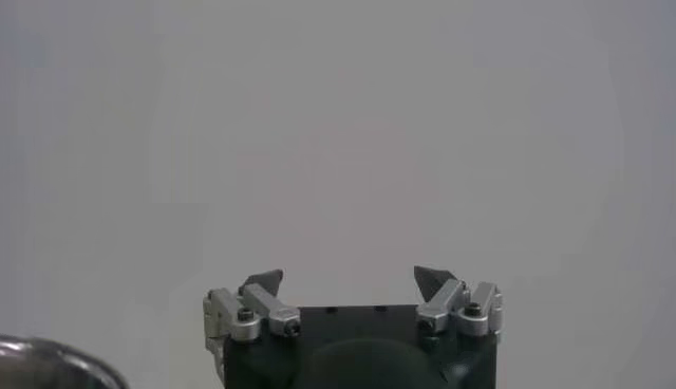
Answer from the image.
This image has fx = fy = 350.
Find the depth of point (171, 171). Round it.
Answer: 0.51 m
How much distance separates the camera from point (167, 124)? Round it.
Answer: 0.51 m
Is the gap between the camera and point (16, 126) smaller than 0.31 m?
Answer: No
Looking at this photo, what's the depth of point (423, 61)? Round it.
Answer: 0.46 m
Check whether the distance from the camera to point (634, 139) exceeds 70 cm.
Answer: No
